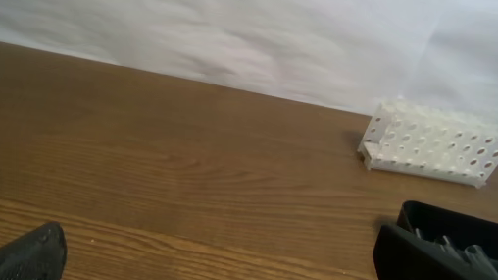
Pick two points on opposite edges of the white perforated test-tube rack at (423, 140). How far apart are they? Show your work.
Actual size ≈ 9.7 cm
Edges: (430, 176), (441, 110)
Size in the image = √((441 − 430)² + (176 − 110)²) = 67 px
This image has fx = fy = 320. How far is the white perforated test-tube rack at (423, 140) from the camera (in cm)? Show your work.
Depth = focal length × actual size ÷ size in the image = 320 × 9.7 ÷ 67 = 46.3 cm
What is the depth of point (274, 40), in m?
0.586
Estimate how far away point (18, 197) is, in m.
0.317
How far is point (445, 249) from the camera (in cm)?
33.7
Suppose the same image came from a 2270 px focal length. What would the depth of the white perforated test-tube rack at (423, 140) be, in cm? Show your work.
Depth = focal length × actual size ÷ size in the image = 2270 × 9.7 ÷ 67 = 328.6 cm
